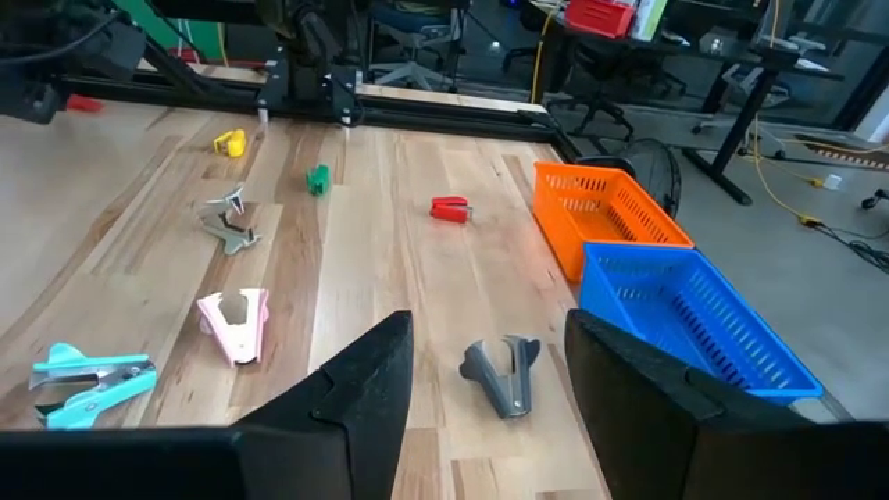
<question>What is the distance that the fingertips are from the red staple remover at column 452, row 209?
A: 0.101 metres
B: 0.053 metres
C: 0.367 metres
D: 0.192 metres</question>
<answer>C</answer>
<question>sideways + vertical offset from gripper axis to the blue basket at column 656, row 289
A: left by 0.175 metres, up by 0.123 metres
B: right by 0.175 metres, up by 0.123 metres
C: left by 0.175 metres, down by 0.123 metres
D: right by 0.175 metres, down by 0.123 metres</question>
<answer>D</answer>
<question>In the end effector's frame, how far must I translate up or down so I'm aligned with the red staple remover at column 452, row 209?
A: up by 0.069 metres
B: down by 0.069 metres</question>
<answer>B</answer>
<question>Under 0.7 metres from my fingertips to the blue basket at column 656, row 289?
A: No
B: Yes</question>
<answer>B</answer>
